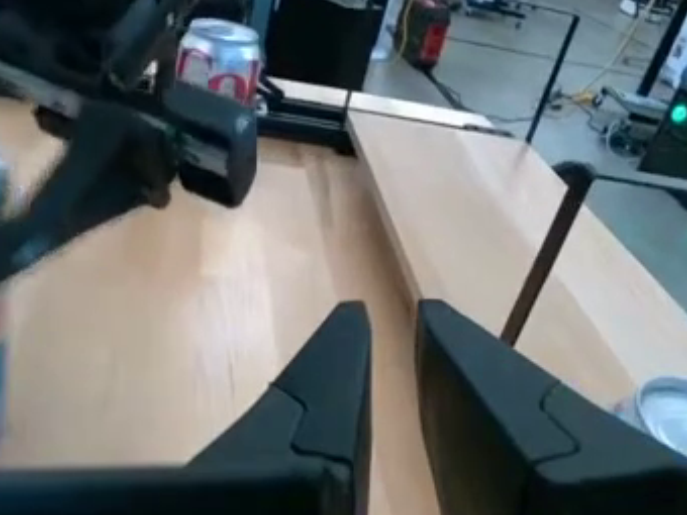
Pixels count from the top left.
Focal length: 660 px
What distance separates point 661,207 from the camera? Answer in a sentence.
By my estimate, point 661,207 is 10.4 feet from the camera.
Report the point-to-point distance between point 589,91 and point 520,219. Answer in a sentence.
The distance from point 589,91 to point 520,219 is 12.6 feet.
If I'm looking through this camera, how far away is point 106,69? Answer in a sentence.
Point 106,69 appears at a camera distance of 0.8 feet.
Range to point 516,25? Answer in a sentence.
Looking through the camera, point 516,25 is about 15.1 feet away.
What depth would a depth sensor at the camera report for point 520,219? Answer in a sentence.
The photo places point 520,219 at a depth of 1.7 feet.
